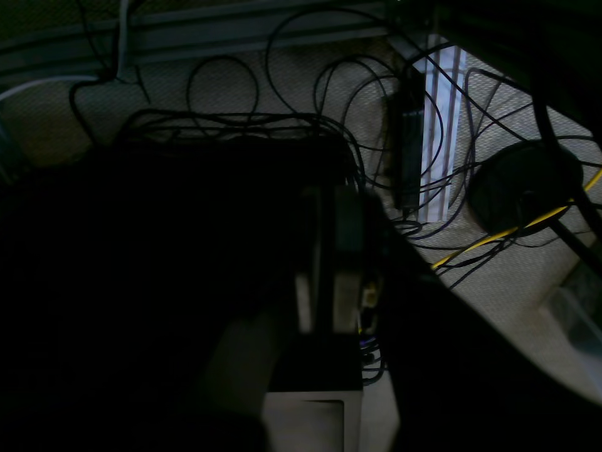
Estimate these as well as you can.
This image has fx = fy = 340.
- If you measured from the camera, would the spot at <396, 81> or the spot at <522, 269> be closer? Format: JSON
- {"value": "spot at <396, 81>"}
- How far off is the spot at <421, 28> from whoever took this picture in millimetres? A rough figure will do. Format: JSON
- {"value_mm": 440}
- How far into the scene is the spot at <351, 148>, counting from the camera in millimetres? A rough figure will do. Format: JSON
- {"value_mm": 568}
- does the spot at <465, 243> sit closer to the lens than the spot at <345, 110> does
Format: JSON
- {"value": false}
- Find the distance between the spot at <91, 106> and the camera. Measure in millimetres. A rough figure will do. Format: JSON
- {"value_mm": 575}
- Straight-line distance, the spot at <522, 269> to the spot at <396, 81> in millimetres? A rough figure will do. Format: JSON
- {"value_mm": 483}
